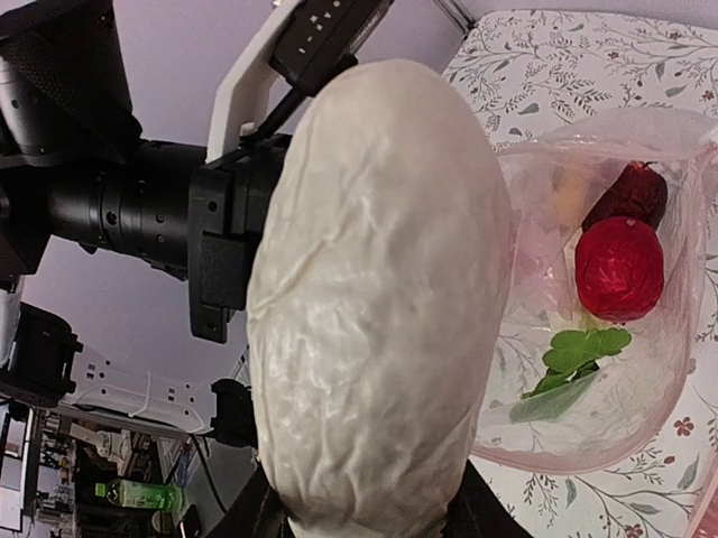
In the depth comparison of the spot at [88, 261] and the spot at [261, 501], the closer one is the spot at [261, 501].
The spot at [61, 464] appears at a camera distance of 247.0 centimeters.
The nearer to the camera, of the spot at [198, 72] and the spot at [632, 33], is the spot at [632, 33].
